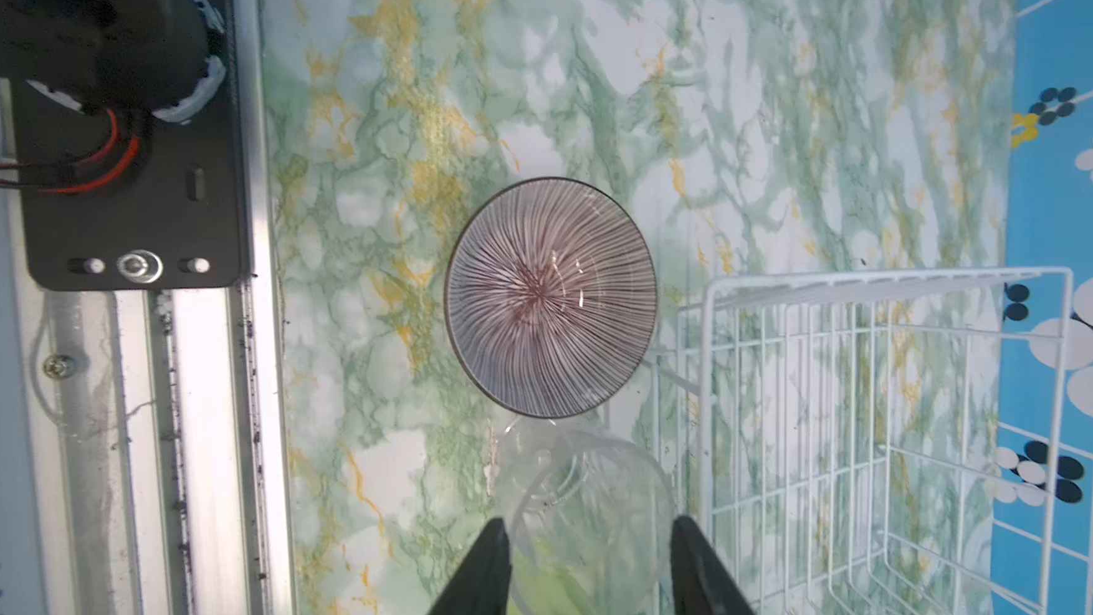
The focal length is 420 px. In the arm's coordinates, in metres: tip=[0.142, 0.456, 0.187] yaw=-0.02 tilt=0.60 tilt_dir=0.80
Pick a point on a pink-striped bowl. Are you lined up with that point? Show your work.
Pink-striped bowl: pixel (551, 301)
Going straight down, the gripper lands at: (462, 380)
Offset right in the image ≈ 0.051 m
Offset up in the image ≈ 0.045 m
Image right, in the arm's axes = (cos(yaw), sin(yaw)) = (cos(-0.02), sin(-0.02)) = (1.000, -0.020)
Image up, in the arm's axes = (-sin(yaw), cos(yaw)) = (0.020, 1.000)
Move = offset right × image right + offset up × image up = 0.051 × (1.000, -0.020) + 0.045 × (0.020, 1.000) = (0.052, 0.044) m
Target = tip + move = (0.142, 0.456) + (0.052, 0.044) = (0.194, 0.500) m
Distance to move = √(0.052² + 0.044²) = 0.068 m
Lined up (within 0.02 m)? 0.068 ≥ 0.02, so no
